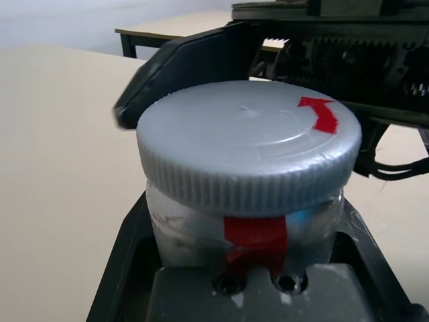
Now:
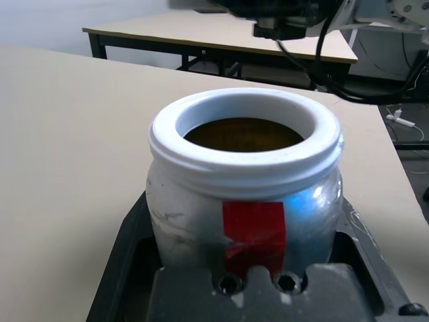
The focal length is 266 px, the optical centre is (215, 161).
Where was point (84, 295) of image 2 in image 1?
hidden
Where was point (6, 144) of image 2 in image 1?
[48, 139]
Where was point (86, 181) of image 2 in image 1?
[120, 176]
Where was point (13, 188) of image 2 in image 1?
[54, 180]
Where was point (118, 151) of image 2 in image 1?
hidden
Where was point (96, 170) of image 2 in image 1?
[128, 165]
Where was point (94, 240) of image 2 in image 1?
hidden
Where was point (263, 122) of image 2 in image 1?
moved
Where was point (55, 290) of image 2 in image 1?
[93, 276]
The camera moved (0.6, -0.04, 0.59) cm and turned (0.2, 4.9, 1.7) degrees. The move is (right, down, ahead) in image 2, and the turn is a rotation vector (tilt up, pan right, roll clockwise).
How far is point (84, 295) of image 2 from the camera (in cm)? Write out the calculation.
Same point in image 1: hidden, so can't triangulate
Depth by eye: about 19.5 cm
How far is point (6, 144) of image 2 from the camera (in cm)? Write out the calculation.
Same point in image 1: (48, 139)
Lens distortion: small
With the camera's turn undone = (48, 139) rotated by (-0.2, -4.9, -1.7) degrees = (14, 144)
Disparity in x = 14 - 6 = 8 px, too small to triangulate
Depth by eye: about 34.0 cm
